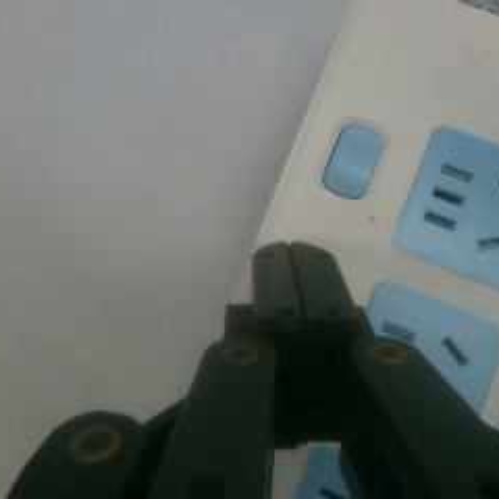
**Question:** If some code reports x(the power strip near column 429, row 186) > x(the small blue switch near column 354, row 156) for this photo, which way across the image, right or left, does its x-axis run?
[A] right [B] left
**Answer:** A

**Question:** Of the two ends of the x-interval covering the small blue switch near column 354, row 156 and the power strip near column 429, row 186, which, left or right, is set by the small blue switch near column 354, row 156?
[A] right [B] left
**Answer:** B

